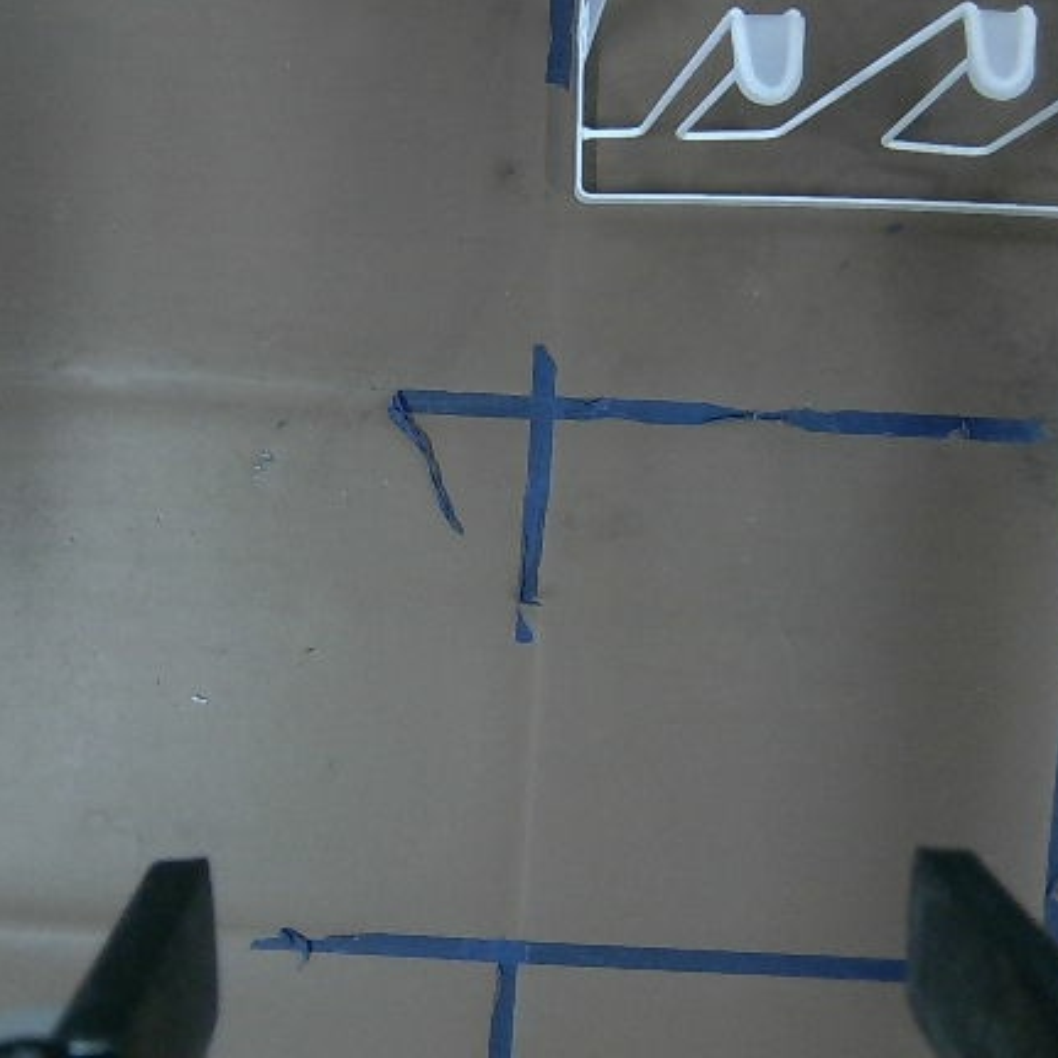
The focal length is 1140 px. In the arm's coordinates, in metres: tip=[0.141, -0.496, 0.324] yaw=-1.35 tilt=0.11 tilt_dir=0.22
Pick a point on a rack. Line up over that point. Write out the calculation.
Rack: pixel (860, 126)
Spot straight below the gripper: (503, 601)
Gap right in the picture ≈ 0.153 m
Gap up in the picture ≈ 0.196 m
Picture right, in the arm's axes = (cos(yaw), sin(yaw)) = (cos(-1.35), sin(-1.35)) = (0.219, -0.976)
Picture up, in the arm's axes = (-sin(yaw), cos(yaw)) = (0.976, 0.219)
Move = gap right * picture right + gap up * picture up = 0.153 * (0.219, -0.976) + 0.196 * (0.976, 0.219) = (0.225, -0.106) m
Target = tip + move = (0.141, -0.496) + (0.225, -0.106) = (0.366, -0.602) m
Length of the move = sqrt(0.225^2 + (-0.106)^2) = 0.249 m
Lined up already (within 0.02 m)? 0.249 >= 0.02, so no
